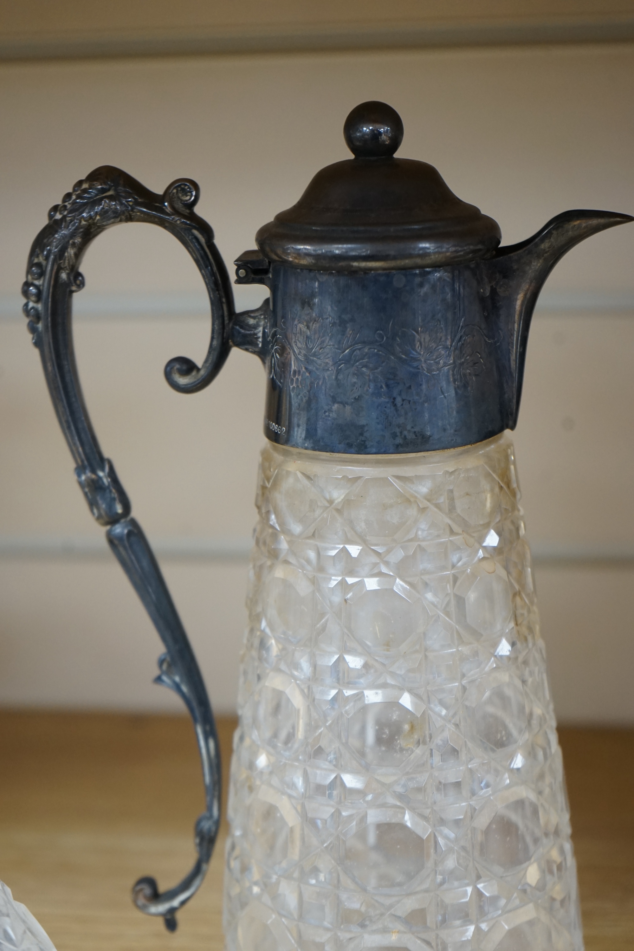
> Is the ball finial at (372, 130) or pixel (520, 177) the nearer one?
ball finial at (372, 130)
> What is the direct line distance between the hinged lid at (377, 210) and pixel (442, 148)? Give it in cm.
20.8
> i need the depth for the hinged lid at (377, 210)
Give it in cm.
40.2
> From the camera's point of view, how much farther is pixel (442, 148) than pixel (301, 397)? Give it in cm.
17.7
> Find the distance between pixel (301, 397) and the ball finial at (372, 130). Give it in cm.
8.0
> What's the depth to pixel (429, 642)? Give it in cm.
43.2
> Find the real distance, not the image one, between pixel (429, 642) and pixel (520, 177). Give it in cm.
24.9
